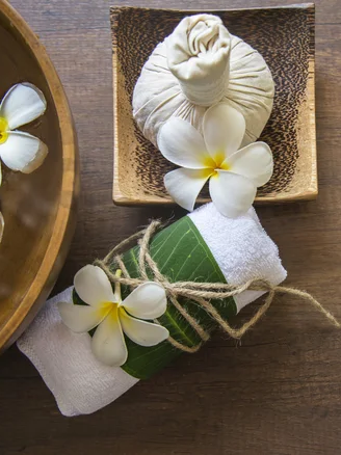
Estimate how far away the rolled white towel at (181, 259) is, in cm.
56.1
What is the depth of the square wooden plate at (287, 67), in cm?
62.0
